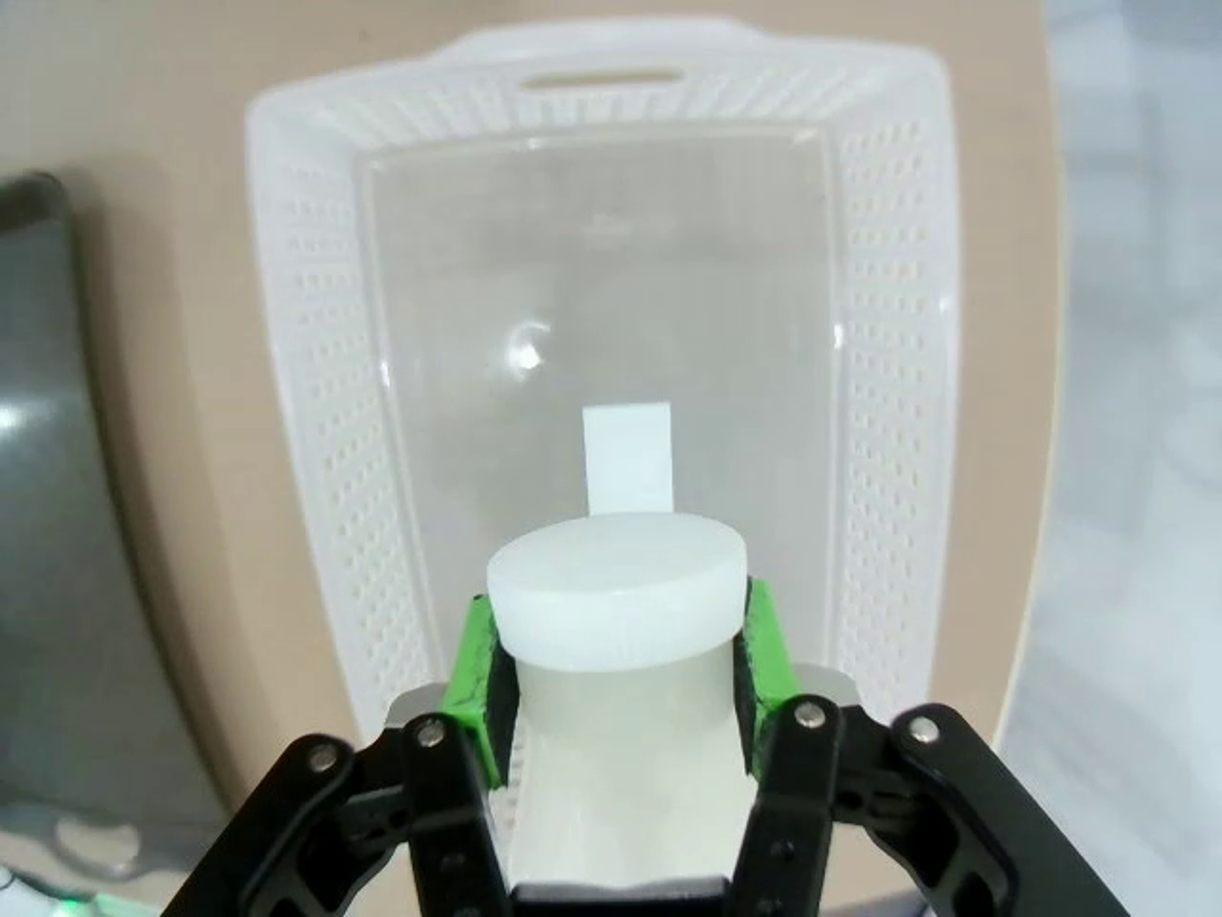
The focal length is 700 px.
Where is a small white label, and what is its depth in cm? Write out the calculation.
Location: (625, 459)
Opposite edges: (584, 460), (670, 456)
Size in pixels = sqrt((670 - 584)^2 + (460 - 456)^2) = 86 px
True size: about 3.5 cm
Distance from the camera = focal length * true size / size in pixels = 700 * 3.5 / 86 = 28.5 cm
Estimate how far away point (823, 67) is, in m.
0.18
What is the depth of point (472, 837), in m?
0.08
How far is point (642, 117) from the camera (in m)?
0.23
